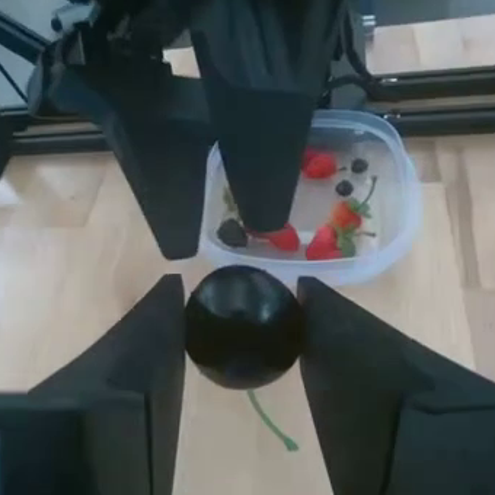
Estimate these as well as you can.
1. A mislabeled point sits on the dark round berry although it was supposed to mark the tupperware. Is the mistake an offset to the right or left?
left
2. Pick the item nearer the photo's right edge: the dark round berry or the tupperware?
the tupperware
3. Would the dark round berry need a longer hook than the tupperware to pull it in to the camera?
no
